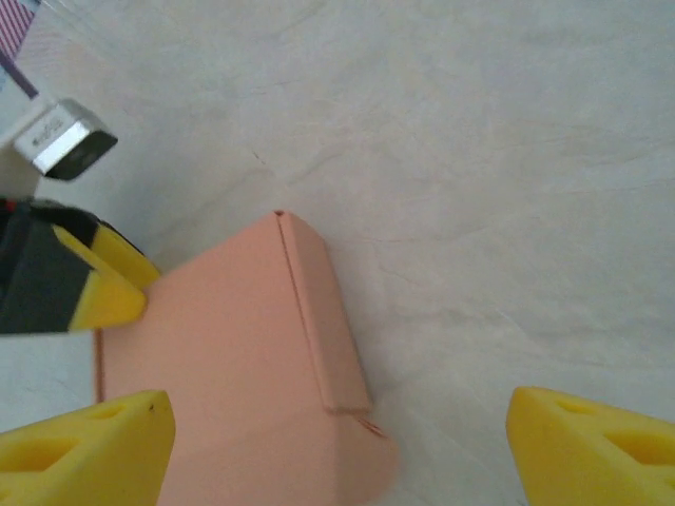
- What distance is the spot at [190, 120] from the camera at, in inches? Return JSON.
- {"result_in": 13.5}
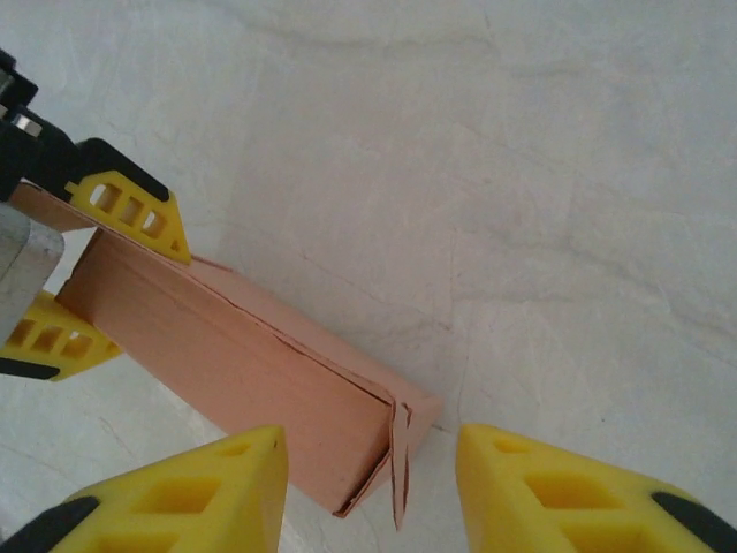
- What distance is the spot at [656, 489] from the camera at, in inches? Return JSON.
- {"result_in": 2.5}
